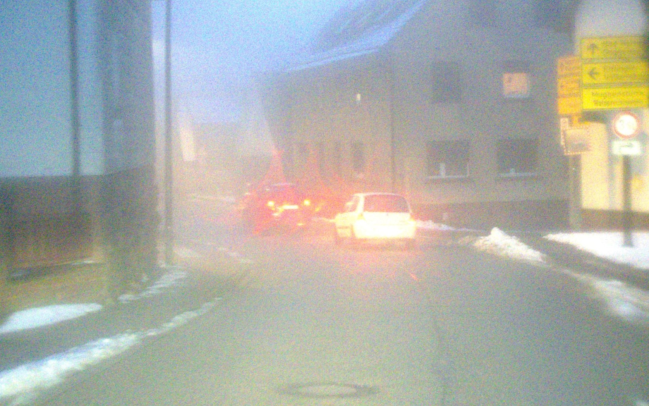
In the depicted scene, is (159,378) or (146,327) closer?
(159,378)

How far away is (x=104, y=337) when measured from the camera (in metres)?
13.0

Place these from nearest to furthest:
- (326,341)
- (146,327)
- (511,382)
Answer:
(511,382) < (326,341) < (146,327)

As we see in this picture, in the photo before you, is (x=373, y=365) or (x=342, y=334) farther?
(x=342, y=334)

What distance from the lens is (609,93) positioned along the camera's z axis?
2792 cm

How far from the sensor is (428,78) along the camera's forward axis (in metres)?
49.6

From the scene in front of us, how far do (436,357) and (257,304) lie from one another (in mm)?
5526

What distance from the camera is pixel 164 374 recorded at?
1065 cm

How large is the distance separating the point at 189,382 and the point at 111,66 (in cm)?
608

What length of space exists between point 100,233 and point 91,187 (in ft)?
1.77

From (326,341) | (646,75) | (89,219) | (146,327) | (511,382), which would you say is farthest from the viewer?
(646,75)

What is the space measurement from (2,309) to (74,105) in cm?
324

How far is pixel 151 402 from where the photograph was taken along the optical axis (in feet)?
30.6

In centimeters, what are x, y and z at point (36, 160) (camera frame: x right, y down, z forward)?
(-334, -49, 1547)

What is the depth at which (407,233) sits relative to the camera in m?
32.3

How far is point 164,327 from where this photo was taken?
45.5 feet

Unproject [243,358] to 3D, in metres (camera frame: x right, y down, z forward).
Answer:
(-0.72, 1.36, 11.72)

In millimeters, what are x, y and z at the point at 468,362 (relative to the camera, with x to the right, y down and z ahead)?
(1266, 1387, 11609)

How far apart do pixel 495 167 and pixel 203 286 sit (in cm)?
3254

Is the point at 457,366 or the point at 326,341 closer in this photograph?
the point at 457,366

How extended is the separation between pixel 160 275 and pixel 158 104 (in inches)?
142

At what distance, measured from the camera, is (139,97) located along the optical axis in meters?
19.1

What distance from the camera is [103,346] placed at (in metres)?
11.9
